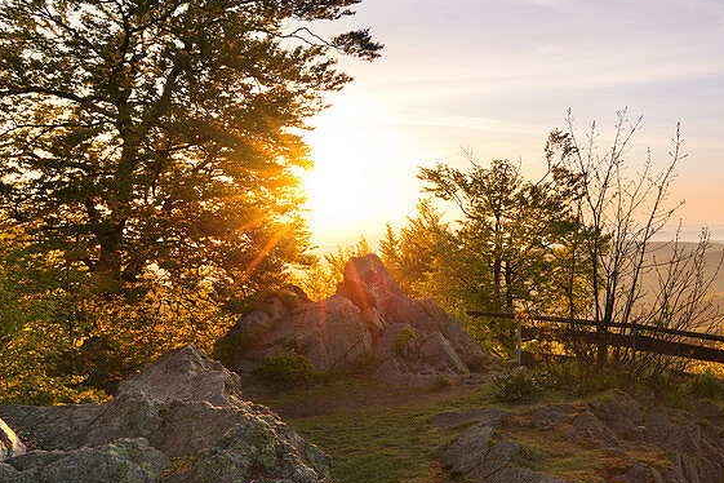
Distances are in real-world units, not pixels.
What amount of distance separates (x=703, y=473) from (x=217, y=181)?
16.3 m

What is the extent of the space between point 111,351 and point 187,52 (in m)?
9.64

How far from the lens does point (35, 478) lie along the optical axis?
11.3 ft

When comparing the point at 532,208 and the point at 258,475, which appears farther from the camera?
the point at 532,208

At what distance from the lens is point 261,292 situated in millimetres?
19815

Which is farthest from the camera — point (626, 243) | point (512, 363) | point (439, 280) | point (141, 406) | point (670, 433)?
point (439, 280)

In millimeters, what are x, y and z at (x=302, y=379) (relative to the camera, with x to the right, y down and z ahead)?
(-1471, 3874, 15919)

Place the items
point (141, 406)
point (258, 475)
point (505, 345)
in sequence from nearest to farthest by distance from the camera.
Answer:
point (258, 475) < point (141, 406) < point (505, 345)

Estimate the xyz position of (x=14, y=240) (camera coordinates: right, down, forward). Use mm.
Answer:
(-7832, 141, 15311)

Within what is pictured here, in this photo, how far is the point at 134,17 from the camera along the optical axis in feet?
62.1

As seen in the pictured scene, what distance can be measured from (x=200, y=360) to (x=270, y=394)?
30.5ft

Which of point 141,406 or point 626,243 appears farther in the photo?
point 626,243

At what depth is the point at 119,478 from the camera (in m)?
3.56

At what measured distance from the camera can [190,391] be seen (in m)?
5.32

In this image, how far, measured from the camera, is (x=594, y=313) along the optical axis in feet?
35.9

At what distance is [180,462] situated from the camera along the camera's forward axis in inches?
152

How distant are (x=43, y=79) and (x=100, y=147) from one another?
2.35m

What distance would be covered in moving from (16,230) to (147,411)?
46.6 ft

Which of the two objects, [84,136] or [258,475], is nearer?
[258,475]

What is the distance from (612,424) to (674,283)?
3.43m

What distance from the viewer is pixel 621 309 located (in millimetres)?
11194

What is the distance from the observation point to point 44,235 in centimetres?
1793

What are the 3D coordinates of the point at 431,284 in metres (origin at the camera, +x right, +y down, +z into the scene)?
(4.07, 2.47, 30.72)
